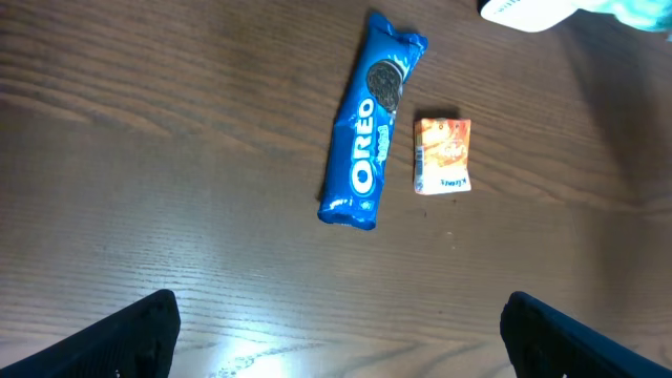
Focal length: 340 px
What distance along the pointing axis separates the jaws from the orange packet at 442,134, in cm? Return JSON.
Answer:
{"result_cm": 25.0}
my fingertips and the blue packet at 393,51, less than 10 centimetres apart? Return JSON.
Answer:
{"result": false}
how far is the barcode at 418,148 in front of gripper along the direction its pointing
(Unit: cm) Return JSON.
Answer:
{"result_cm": 25.1}
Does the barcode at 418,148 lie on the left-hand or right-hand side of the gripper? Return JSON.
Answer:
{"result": "right"}
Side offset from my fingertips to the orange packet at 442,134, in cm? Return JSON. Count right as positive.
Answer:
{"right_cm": 10.1}
